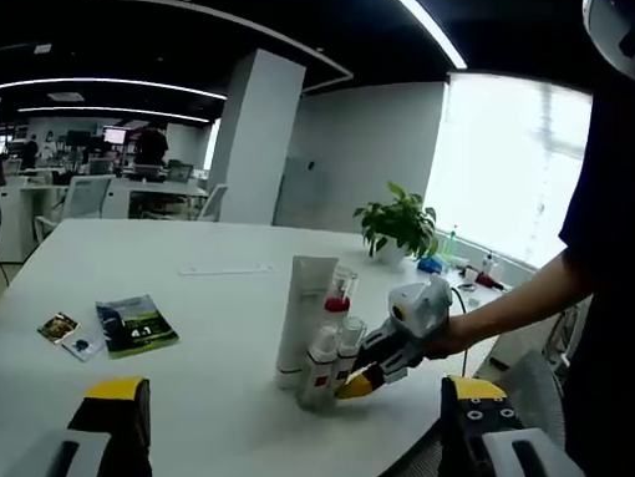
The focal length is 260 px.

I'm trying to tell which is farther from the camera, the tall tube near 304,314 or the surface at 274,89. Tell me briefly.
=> My answer is the surface at 274,89.
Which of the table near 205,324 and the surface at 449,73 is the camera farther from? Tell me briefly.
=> Looks like the surface at 449,73.
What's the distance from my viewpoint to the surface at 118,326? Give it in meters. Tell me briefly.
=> About 0.32m from the camera.
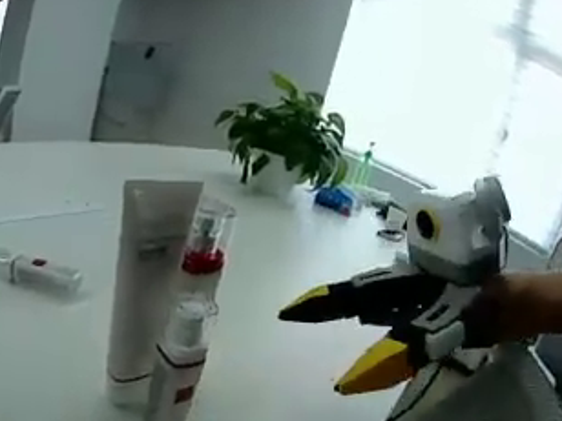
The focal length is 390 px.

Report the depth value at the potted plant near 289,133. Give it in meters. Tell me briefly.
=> 1.08m.
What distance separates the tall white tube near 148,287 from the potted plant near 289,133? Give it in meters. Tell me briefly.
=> I'd say 0.89m.
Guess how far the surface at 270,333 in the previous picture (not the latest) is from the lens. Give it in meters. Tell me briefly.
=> Depth: 0.44m.
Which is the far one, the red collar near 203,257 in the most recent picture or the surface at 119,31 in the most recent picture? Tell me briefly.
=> The surface at 119,31 in the most recent picture.
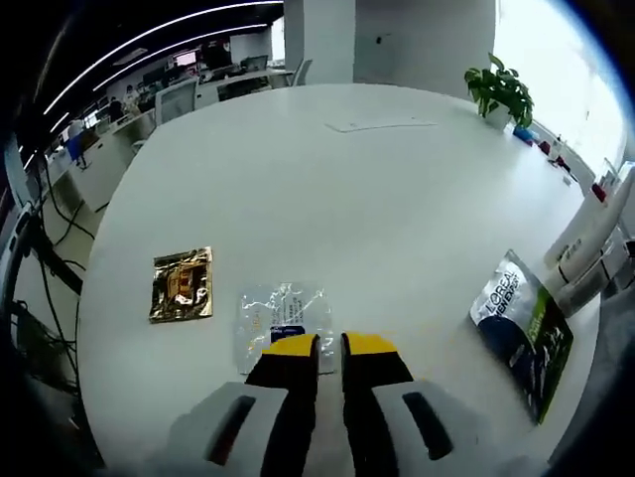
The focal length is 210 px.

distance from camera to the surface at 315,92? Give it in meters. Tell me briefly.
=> About 0.61m.
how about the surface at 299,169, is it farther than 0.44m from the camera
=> nope
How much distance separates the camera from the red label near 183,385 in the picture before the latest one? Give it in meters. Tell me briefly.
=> Around 0.23m.
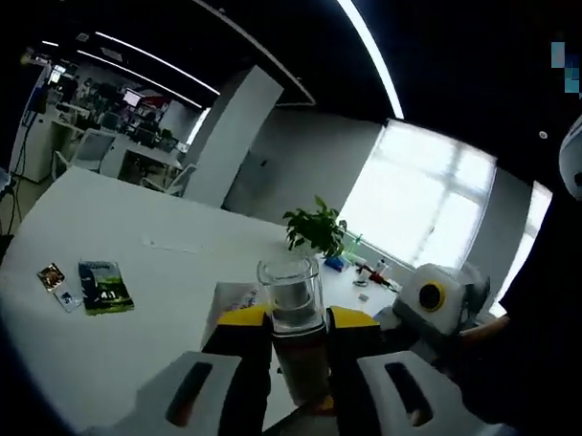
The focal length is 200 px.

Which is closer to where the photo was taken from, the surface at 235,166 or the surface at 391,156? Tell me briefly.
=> The nearer one is the surface at 391,156.
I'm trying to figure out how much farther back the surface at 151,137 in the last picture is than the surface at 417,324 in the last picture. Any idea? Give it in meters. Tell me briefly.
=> Just about 2.61m.
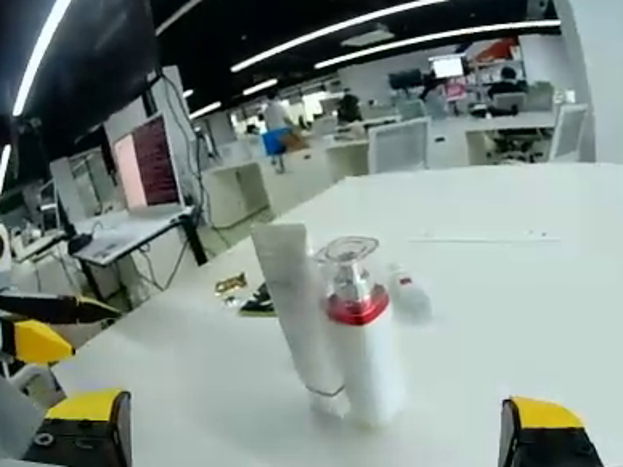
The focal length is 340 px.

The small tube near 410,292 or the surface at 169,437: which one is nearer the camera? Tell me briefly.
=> The surface at 169,437 is closest.
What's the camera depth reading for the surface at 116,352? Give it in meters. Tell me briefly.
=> Estimated at 0.48m.
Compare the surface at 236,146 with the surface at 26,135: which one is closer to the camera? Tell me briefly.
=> It looks like the surface at 26,135 is nearer.
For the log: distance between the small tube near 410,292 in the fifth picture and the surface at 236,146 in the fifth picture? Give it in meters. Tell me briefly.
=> Estimated: 3.53m.
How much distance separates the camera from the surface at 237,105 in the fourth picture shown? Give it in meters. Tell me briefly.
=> 2.63m or so.
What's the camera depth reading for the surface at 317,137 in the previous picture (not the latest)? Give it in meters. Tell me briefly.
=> Close to 3.19m.
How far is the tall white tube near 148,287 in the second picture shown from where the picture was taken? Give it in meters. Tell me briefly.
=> The camera is 0.24m from the tall white tube near 148,287 in the second picture shown.
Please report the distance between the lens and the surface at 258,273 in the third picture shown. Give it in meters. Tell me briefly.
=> Approximately 0.15m.
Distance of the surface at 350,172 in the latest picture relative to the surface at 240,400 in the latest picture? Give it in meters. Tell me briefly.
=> Approximately 2.61m.
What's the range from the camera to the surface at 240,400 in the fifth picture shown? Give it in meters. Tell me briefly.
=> Roughly 0.33m.
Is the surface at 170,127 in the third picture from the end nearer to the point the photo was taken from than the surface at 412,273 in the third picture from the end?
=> nope
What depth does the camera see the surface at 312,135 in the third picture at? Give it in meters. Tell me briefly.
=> The surface at 312,135 in the third picture sits about 0.32m away.
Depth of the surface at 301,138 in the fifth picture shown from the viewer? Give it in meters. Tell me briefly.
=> 3.17m, roughly.
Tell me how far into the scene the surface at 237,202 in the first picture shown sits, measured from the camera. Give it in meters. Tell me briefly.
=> About 3.01m.
